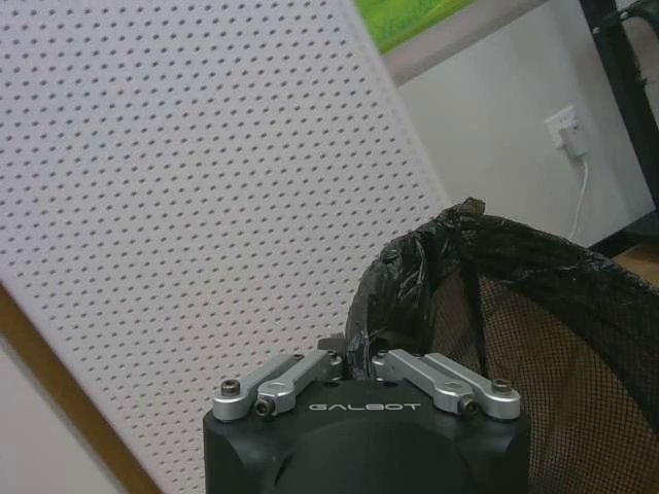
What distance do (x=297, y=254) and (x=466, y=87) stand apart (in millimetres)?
756

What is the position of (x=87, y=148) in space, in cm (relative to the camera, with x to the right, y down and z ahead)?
(-28.5, -12.4, 47.1)

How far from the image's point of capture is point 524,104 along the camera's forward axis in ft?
3.383

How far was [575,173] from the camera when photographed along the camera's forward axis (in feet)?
3.529

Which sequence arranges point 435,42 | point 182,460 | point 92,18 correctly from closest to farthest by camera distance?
1. point 92,18
2. point 182,460
3. point 435,42

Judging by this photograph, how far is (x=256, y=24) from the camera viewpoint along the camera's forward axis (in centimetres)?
46.2

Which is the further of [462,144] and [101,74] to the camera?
[462,144]

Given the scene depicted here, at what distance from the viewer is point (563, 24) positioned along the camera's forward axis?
3.286ft

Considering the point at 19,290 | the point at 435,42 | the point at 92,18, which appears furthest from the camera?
the point at 435,42

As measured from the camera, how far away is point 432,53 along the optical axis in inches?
38.94

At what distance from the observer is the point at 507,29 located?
0.993m

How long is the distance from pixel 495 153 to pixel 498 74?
7.67 inches

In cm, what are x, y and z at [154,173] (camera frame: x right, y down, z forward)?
(-20.9, -9.6, 48.1)

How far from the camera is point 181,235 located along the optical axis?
1.629ft

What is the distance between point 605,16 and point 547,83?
183mm

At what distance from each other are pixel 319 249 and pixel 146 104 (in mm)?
266

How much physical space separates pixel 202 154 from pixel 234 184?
1.99 inches

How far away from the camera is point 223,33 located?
463 millimetres

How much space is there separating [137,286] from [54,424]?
10.02 inches

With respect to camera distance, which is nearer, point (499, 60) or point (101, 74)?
point (101, 74)

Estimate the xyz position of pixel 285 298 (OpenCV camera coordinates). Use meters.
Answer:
(-0.058, 0.058, 0.522)

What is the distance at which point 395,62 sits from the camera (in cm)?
98.6

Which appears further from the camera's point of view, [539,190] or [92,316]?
[539,190]
